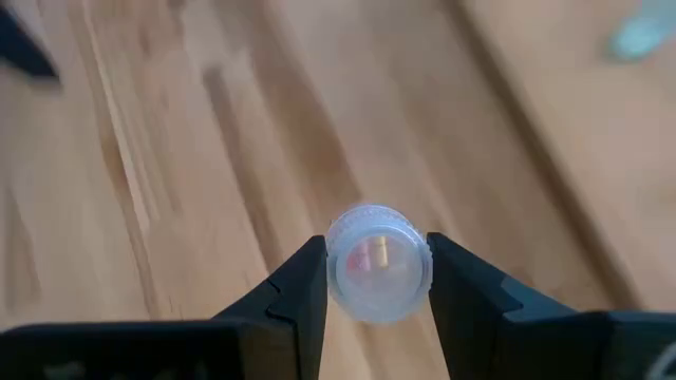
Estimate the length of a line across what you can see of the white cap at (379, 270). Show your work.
Physical size ≈ 3.3 cm
Endpoints: (379, 205), (379, 321)
Size in pixels = 321 - 205 = 116 px
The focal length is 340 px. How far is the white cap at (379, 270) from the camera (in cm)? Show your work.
Depth = focal length · physical size / size in pixels = 340 · 3.3 / 116 = 9.7 cm
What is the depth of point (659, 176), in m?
0.191
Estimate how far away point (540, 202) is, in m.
0.240
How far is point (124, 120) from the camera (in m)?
0.295
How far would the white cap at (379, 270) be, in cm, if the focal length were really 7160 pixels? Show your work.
Depth = focal length · physical size / size in pixels = 7160 · 3.3 / 116 = 203.7 cm
